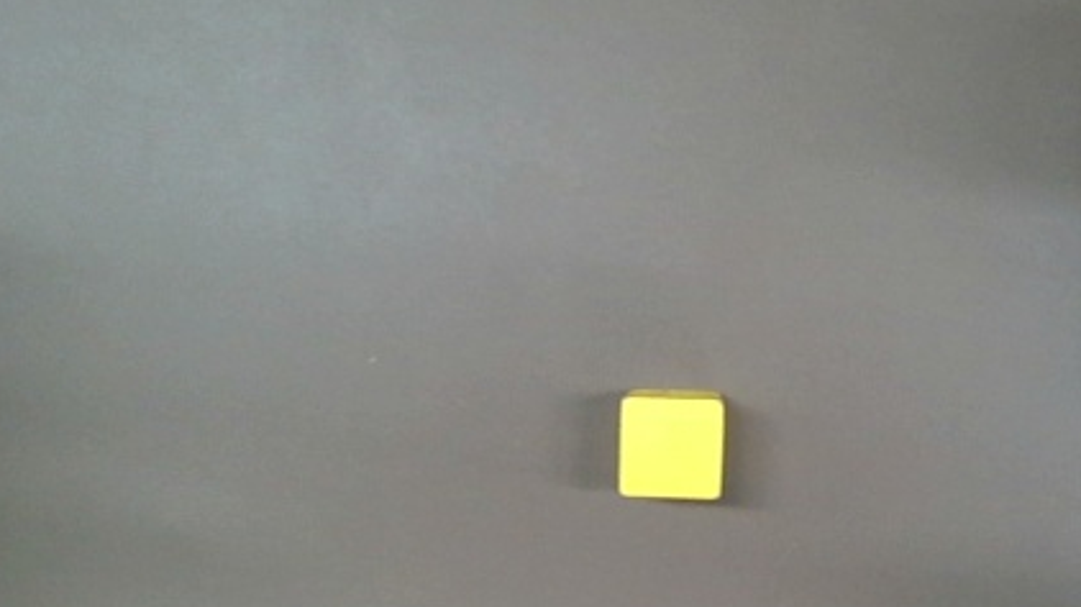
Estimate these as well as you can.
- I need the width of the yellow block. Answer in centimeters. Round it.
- The yellow block is approximately 5 cm in width.
